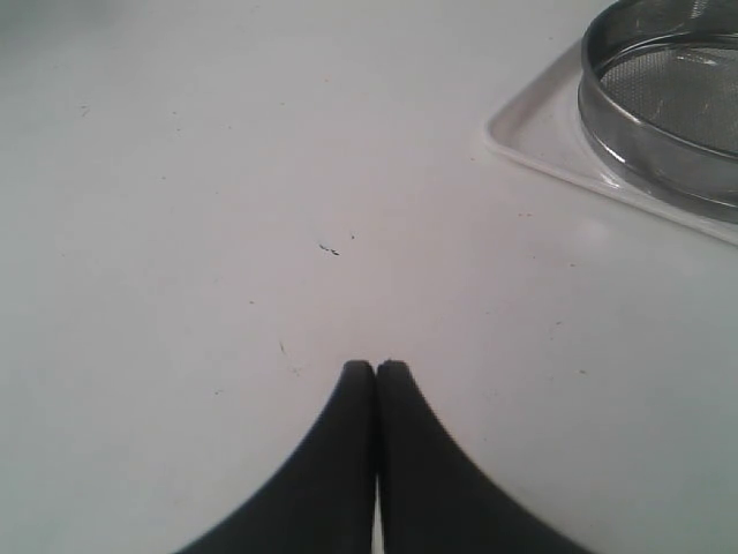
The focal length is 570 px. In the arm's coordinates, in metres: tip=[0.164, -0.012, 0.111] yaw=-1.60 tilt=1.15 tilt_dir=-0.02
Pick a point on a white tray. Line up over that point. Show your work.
White tray: at (536, 132)
Going straight down, the gripper lands: below the image
Error right in the image: about 0.113 m
Error up in the image: about 0.270 m
Image right, in the arm's axes = (cos(yaw), sin(yaw)) = (cos(-1.60), sin(-1.60)) = (-0.029, -1.000)
Image up, in the arm's axes = (-sin(yaw), cos(yaw)) = (1.000, -0.029)
Move = error right * image right + error up * image up = 0.113 * (-0.029, -1.000) + 0.270 * (1.000, -0.029) = (0.267, -0.121) m
Goal = tip + move = (0.164, -0.012) + (0.267, -0.121) = (0.431, -0.133) m
Distance to move = sqrt(0.267^2 + (-0.121)^2) = 0.293 m
Lined up to begin with (within 0.02 m)? 0.293 >= 0.02, so no
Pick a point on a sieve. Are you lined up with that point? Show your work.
Sieve: at (660, 58)
Going straight down, the gripper lands: below the image
Error right in the image: about 0.215 m
Error up in the image: about 0.342 m
Image right, in the arm's axes = (cos(yaw), sin(yaw)) = (cos(-1.60), sin(-1.60)) = (-0.029, -1.000)
Image up, in the arm's axes = (-sin(yaw), cos(yaw)) = (1.000, -0.029)
Move = error right * image right + error up * image up = 0.215 * (-0.029, -1.000) + 0.342 * (1.000, -0.029) = (0.336, -0.225) m
Goal = tip + move = (0.164, -0.012) + (0.336, -0.225) = (0.500, -0.237) m
Distance to move = sqrt(0.336^2 + (-0.225)^2) = 0.404 m
Lined up (within 0.02 m)? 0.404 >= 0.02, so no
